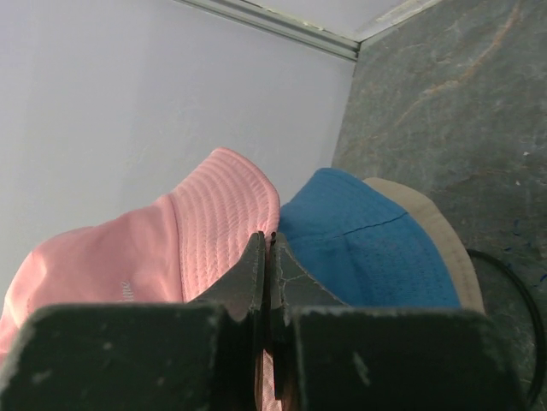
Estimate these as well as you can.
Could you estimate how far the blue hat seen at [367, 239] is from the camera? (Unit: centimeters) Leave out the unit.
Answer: 20.1
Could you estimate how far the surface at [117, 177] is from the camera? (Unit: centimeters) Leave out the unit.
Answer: 63.6
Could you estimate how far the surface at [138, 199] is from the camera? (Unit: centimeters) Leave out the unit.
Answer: 65.1
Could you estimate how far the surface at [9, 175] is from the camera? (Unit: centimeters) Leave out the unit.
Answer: 58.8
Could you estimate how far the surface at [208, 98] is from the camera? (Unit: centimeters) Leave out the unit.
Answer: 65.1
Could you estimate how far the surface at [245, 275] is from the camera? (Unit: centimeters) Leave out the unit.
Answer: 9.7
